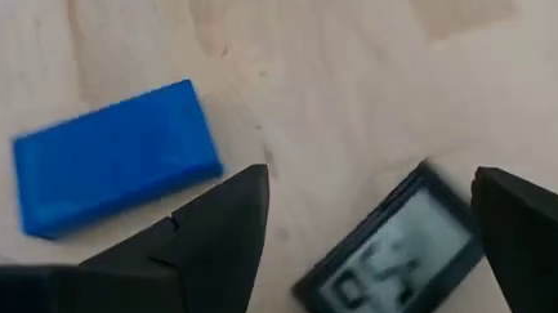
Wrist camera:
**Question:** Judging by the photo, is the display more to the left or more to the right than the blue block at (114, 155)?
A) right B) left
**Answer:** A

**Question:** With respect to the blue block at (114, 155), does the display appear down or up in the frame?
A) up B) down
**Answer:** B

**Question:** Is the measured width of the blue block at (114, 155) above 0.049m?
A) No B) Yes
**Answer:** A

